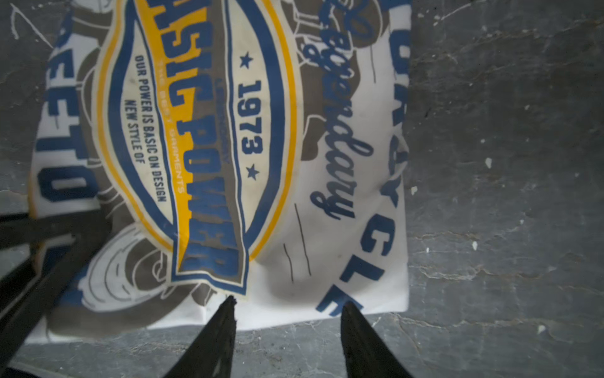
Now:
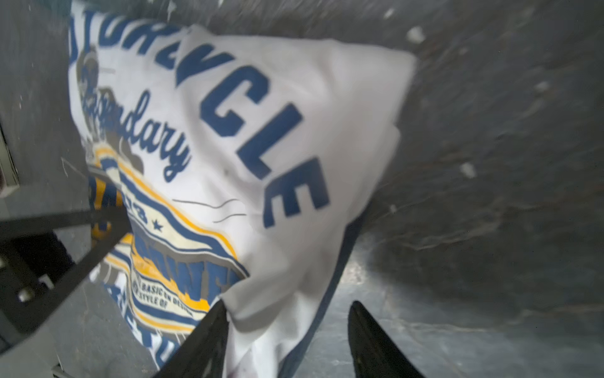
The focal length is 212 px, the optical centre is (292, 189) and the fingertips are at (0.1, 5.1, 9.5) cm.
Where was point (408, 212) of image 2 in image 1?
[435, 255]
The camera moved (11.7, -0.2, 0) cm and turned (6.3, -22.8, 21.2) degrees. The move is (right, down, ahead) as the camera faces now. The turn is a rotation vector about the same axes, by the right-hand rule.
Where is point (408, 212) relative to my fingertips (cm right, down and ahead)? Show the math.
Same point in image 1: (435, 255)
Lens distortion: small
Corrected for the turn = (435, 255) rotated by (-6.3, 22.8, -21.2) degrees = (660, 213)
Disparity in x = 660 − 408 = 252 px
Pixels from centre = 660 − 292 = 368 px
Depth = (focal length × move right − pixels from centre × move ahead) / disparity = (212 × 11.7 − 368 × 0) / 252 = (2480.4 − 0) / 252 = 2480.4 / 252 = 9.8 cm
Right of the camera = (x − centre x) × depth / focal length = (408 − 292) × 9.8 / 212 = 5.4 cm
Down from the camera = (y − centre y) × depth / focal length = (212 − 189) × 9.8 / 212 = 1.1 cm
From the fingertips = (right, down, depth) − fingertips = (5.4, 1.1, 9.8) − (0.1, 5.1, 9.5) = (5.3, -4.0, 0.3) cm
Between the fingers? no
